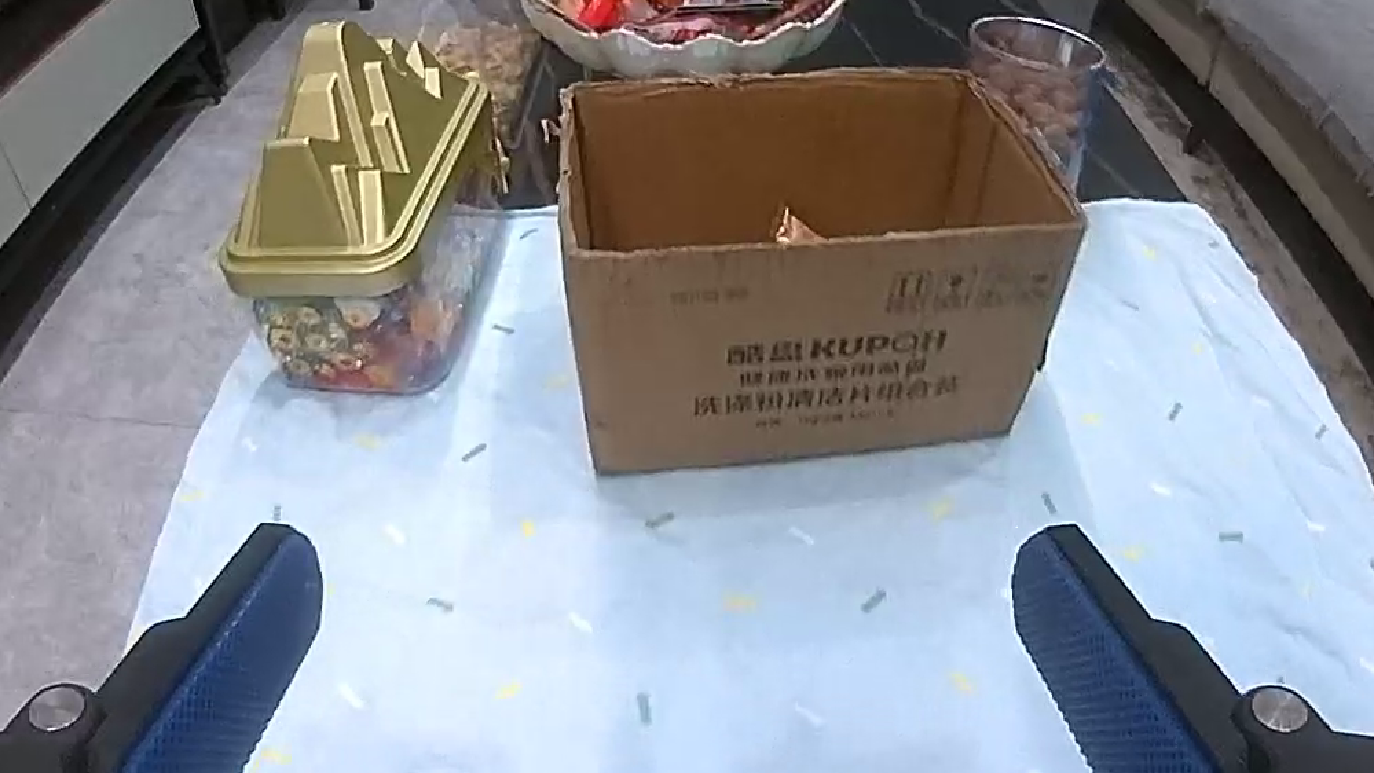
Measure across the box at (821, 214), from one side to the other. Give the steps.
Physical span ≈ 20.6 cm
Opposite edges: (813, 72), (835, 454)
Span in pixels = sqrt((835 - 813)^2 + (454 - 72)^2) = 383 px
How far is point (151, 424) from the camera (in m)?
0.998
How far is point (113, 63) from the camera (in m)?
1.299
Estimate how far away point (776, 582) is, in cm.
38.7
